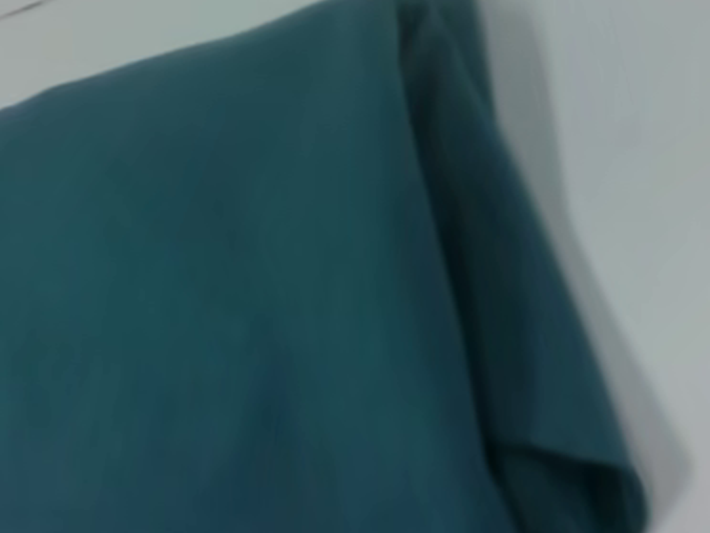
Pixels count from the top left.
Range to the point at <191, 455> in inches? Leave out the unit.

10.9

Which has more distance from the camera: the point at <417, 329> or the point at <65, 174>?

point at <65, 174>

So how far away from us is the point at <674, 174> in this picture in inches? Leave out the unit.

11.1

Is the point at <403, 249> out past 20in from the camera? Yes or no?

No.

